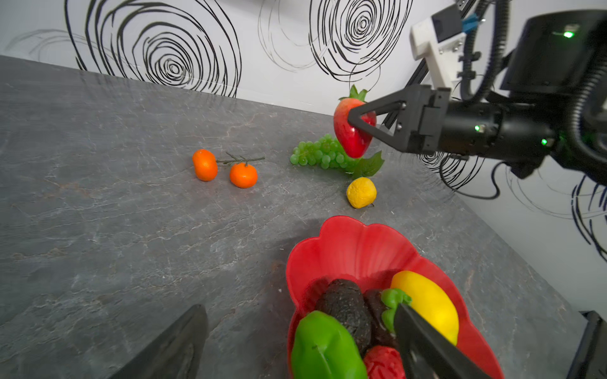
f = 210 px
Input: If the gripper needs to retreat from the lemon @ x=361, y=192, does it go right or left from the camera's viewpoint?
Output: left
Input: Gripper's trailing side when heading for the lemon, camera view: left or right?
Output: left
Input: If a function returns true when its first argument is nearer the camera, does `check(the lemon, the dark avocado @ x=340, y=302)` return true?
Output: no
